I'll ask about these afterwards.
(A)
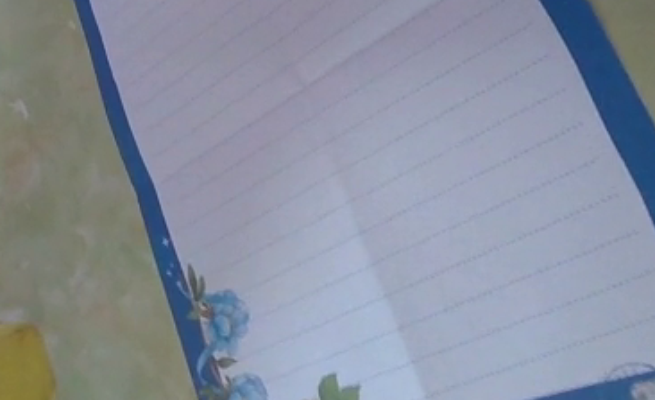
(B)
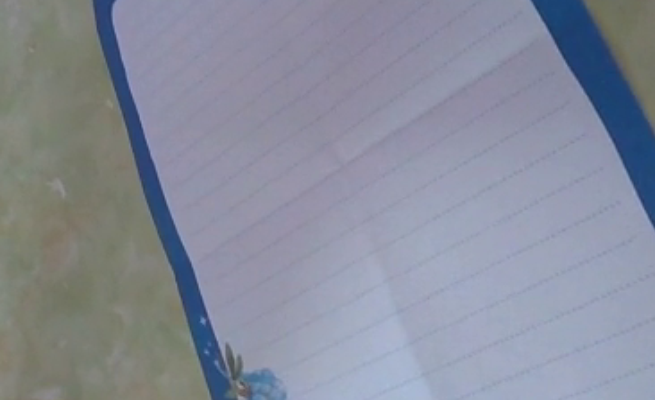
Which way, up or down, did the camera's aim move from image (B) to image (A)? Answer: down
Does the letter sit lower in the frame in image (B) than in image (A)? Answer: yes
